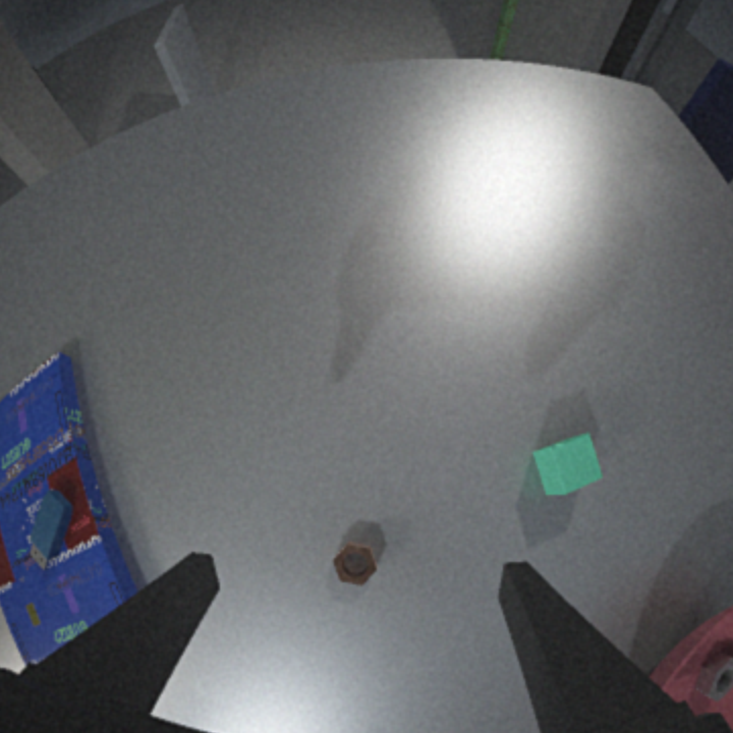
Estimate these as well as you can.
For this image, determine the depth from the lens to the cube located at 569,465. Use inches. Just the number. 5.4
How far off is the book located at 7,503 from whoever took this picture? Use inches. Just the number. 5.8
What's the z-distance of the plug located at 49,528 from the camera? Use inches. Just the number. 5.3
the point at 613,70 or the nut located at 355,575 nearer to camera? nut located at 355,575
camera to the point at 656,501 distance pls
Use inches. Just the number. 5.9
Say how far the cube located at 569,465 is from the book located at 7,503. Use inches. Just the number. 11.7
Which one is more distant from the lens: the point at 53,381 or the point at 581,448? point at 53,381
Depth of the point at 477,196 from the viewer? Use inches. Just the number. 8.0
